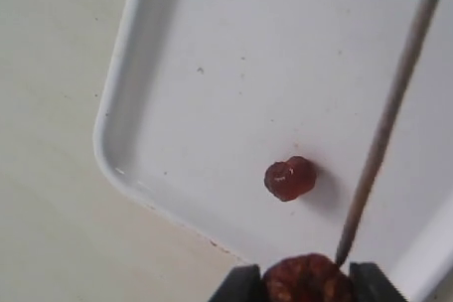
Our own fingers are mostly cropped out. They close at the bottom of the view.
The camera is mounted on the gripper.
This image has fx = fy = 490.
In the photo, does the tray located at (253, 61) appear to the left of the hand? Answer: Yes.
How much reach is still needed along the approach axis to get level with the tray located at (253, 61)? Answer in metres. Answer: 0.131 m.
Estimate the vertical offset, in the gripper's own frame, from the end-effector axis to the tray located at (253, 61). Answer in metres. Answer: Up: 0.040 m.
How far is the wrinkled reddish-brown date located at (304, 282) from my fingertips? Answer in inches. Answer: 0.5 in.
